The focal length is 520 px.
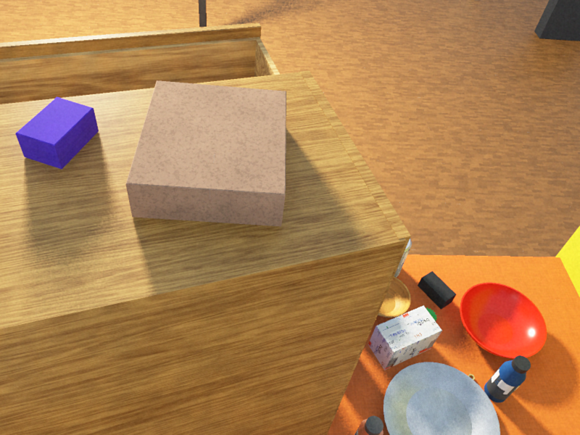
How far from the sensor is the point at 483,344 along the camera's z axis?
110.9cm

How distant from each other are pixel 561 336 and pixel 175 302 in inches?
39.24

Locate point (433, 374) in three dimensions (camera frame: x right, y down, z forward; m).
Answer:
(0.289, 0.316, 1.047)

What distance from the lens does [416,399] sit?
1017 mm

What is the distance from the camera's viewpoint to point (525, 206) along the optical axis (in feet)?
7.743

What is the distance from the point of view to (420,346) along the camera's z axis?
105.5cm

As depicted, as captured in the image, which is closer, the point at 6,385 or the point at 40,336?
the point at 40,336

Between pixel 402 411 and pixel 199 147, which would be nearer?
pixel 199 147

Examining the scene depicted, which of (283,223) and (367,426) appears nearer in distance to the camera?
(283,223)

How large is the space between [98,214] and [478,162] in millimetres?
2328

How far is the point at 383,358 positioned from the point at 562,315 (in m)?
0.462

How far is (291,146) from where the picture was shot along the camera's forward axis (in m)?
0.601

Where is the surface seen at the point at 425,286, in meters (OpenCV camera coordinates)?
(0.307, 0.157, 1.181)

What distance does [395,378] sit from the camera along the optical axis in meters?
1.028

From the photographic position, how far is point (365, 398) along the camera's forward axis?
1013 millimetres

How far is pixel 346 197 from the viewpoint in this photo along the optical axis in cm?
55.4

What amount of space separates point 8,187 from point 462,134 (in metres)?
2.483
